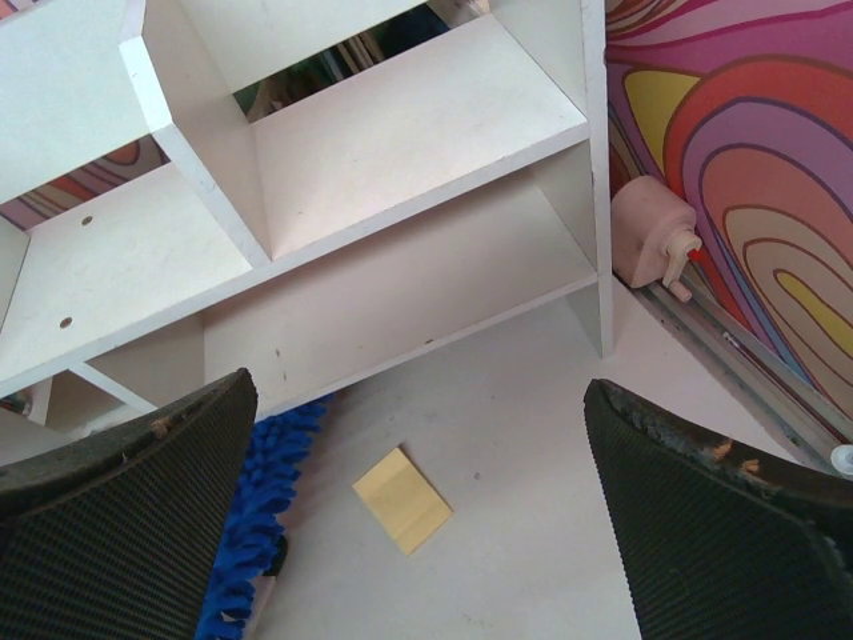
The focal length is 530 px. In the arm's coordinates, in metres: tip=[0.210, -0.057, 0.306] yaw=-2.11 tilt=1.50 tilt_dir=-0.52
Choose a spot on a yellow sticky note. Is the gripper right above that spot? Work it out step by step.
Yellow sticky note: at (395, 492)
Where the gripper would land: (547, 580)
Offset right in the image ≈ -0.119 m
Offset up in the image ≈ 0.074 m
Image right, in the arm's axes = (cos(yaw), sin(yaw)) = (cos(-2.11), sin(-2.11)) = (-0.513, -0.858)
Image up, in the arm's axes = (-sin(yaw), cos(yaw)) = (0.858, -0.513)
Move = offset right · image right + offset up · image up = -0.119 · (-0.513, -0.858) + 0.074 · (0.858, -0.513) = (0.125, 0.064) m
Target = tip + move = (0.210, -0.057) + (0.125, 0.064) = (0.335, 0.007) m
Length of the move = √(0.125² + 0.064²) = 0.140 m
Lined up (within 0.02 m)? 0.140 ≥ 0.02, so no
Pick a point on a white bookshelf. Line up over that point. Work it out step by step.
White bookshelf: at (312, 246)
Where the gripper would land: (547, 580)
Offset right in the image ≈ -0.080 m
Offset up in the image ≈ 0.127 m
Image right, in the arm's axes = (cos(yaw), sin(yaw)) = (cos(-2.11), sin(-2.11)) = (-0.513, -0.858)
Image up, in the arm's axes = (-sin(yaw), cos(yaw)) = (0.858, -0.513)
Move = offset right · image right + offset up · image up = -0.080 · (-0.513, -0.858) + 0.127 · (0.858, -0.513) = (0.150, 0.003) m
Target = tip + move = (0.210, -0.057) + (0.150, 0.003) = (0.360, -0.054) m
Length of the move = √(0.150² + 0.003²) = 0.150 m
Lined up already (within 0.02 m)? 0.150 ≥ 0.02, so no
